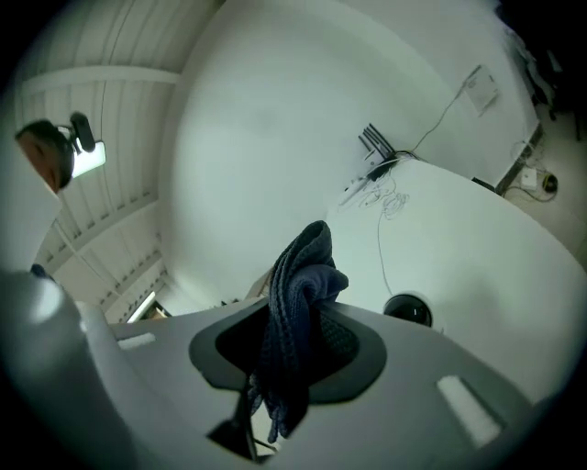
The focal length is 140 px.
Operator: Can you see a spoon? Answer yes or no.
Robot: No.
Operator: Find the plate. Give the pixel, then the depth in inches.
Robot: I can't tell, because I don't see any plate.
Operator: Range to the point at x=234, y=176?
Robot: Depth: 43.0 inches.
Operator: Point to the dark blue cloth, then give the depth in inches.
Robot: x=307, y=266, 4.0 inches
